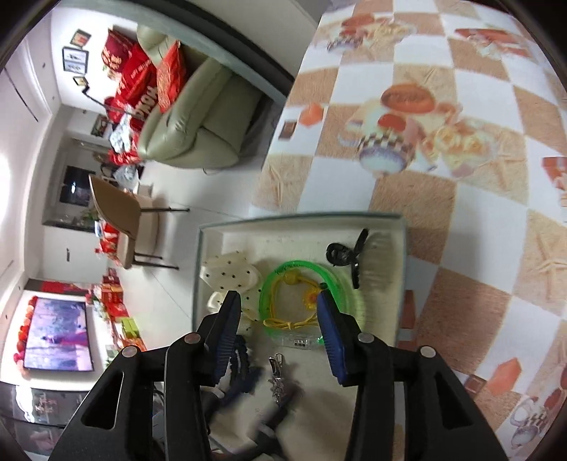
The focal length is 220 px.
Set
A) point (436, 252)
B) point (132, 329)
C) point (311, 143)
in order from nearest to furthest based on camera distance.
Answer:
point (436, 252), point (311, 143), point (132, 329)

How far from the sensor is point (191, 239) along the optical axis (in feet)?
4.641

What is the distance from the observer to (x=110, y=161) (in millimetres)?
3815

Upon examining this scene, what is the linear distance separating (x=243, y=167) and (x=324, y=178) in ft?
3.471

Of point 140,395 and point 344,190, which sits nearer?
point 140,395

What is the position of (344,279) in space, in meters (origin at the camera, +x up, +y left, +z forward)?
(-0.029, -0.051, 0.161)

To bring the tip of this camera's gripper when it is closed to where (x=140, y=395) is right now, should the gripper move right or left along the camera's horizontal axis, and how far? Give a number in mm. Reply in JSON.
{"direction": "left", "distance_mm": 48}

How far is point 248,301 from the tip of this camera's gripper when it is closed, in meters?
0.065

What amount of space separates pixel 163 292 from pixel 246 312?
1.781 meters

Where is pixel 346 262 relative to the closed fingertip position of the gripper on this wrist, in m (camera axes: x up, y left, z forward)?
(0.023, -0.047, 0.019)

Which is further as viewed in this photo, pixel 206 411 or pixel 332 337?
pixel 206 411

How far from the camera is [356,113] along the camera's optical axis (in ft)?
0.560

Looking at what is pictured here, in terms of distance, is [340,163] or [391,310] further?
[340,163]

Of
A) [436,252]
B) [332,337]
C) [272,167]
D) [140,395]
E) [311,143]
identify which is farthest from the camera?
[272,167]

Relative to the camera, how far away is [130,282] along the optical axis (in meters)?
2.486

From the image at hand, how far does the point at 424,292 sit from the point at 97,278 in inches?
211.00

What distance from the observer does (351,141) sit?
173 millimetres

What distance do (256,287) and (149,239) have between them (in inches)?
79.14

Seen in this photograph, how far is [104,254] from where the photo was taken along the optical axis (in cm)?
155.9

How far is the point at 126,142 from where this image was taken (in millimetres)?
1979

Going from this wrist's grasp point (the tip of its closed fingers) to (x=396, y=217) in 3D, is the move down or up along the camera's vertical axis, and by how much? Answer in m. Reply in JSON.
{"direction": "up", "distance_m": 0.051}

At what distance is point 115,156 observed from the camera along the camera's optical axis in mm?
2753

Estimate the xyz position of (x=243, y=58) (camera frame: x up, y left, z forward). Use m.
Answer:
(0.691, 0.128, 0.596)

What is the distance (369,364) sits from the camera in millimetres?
62

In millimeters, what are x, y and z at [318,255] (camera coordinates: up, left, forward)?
(-11, -33, 177)

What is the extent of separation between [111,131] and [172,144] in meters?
3.532

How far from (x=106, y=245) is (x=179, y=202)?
0.836 m
